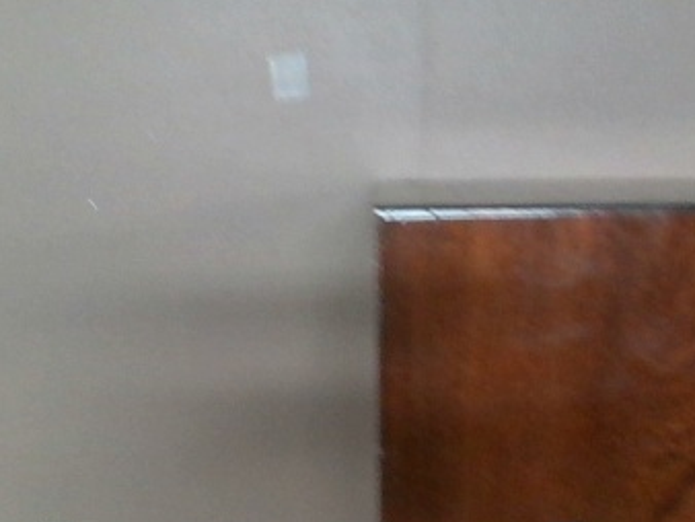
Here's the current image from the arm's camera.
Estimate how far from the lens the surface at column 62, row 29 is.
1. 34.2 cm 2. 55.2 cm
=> 2. 55.2 cm
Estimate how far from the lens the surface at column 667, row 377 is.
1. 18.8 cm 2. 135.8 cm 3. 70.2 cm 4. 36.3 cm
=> 4. 36.3 cm
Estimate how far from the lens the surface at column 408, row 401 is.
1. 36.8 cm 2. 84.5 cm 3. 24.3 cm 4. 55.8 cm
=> 1. 36.8 cm
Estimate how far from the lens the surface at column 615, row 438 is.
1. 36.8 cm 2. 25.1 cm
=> 1. 36.8 cm
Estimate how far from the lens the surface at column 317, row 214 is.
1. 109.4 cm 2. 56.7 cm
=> 2. 56.7 cm
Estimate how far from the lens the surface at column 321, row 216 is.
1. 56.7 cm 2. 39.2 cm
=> 1. 56.7 cm
